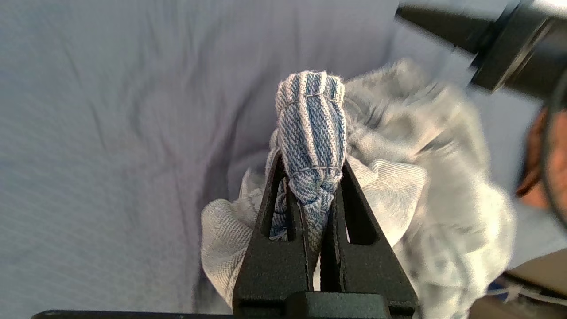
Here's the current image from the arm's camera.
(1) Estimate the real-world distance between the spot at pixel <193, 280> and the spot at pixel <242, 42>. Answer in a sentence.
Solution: Measured point to point, the spot at pixel <193, 280> and the spot at pixel <242, 42> are 22.9 centimeters apart.
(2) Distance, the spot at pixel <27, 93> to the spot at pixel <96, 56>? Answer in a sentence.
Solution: The spot at pixel <27, 93> and the spot at pixel <96, 56> are 5.8 centimeters apart.
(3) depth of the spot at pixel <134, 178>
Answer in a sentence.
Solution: Measured from the camera, the spot at pixel <134, 178> is 24.4 centimeters away.
